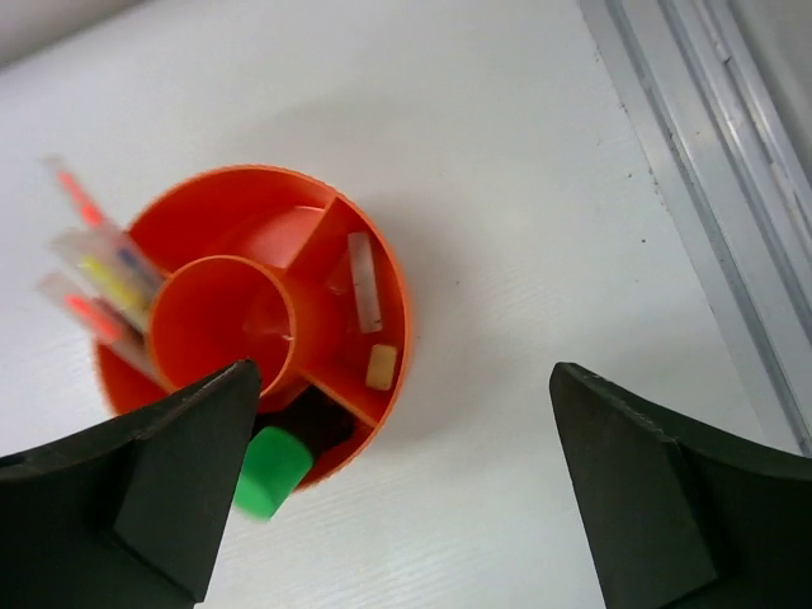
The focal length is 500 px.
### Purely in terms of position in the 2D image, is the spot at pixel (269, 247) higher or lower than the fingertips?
higher

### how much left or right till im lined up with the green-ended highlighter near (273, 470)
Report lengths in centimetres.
5.0 to the left

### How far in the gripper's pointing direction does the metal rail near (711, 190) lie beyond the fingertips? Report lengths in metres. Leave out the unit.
0.171

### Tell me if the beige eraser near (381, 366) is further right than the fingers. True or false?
false

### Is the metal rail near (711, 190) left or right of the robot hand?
right

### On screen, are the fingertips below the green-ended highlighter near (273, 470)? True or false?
false

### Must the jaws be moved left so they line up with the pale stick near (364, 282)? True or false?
true

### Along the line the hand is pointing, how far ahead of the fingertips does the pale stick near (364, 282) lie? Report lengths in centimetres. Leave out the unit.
9.7

